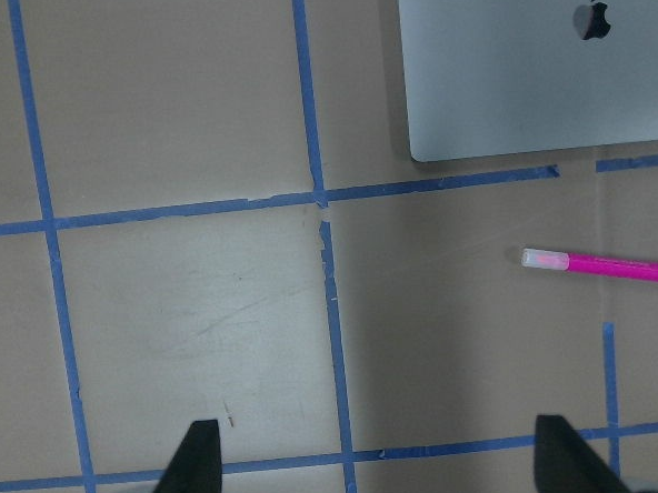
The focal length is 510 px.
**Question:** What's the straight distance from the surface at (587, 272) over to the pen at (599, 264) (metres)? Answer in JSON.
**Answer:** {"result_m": 0.012}

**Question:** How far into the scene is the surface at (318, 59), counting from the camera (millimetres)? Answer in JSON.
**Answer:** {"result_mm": 434}

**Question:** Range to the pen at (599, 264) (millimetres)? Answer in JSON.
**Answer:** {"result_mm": 437}

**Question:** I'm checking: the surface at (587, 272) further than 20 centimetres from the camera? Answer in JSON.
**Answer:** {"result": true}

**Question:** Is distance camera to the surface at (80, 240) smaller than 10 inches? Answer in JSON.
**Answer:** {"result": false}

